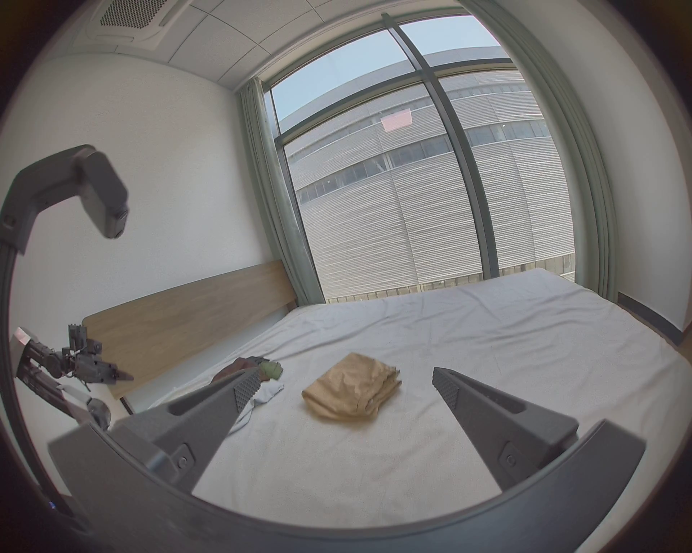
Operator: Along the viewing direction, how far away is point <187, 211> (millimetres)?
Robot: Estimated at 978 mm.
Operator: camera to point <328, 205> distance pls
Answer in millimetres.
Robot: Somewhere near 1561 mm.
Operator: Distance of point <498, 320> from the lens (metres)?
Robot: Estimated at 0.61 m.
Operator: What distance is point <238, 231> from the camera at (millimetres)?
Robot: 1358 mm.
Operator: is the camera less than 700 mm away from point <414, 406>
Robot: yes
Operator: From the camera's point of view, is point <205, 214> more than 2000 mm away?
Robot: no
